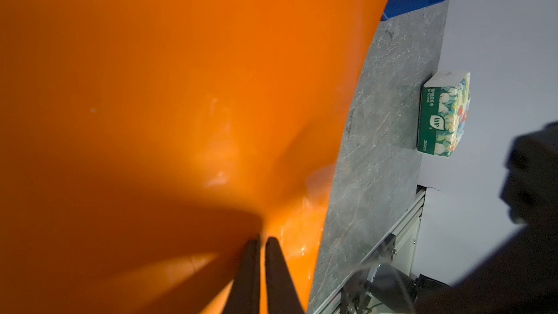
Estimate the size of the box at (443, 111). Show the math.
Physical size ≈ 15.6 cm
Opposite edges: (440, 155), (447, 72)
Apparent size = √((447 − 440)² + (155 − 72)²) = 83 px
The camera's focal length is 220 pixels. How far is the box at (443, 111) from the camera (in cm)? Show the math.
Depth = focal length × physical size ÷ apparent size = 220 × 15.6 ÷ 83 = 41.3 cm
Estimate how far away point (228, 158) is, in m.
0.076
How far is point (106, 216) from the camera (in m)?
0.055
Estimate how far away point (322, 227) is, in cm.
12.5
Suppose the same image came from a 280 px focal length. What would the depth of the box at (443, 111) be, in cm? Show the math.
Depth = focal length × physical size ÷ apparent size = 280 × 15.6 ÷ 83 = 52.6 cm
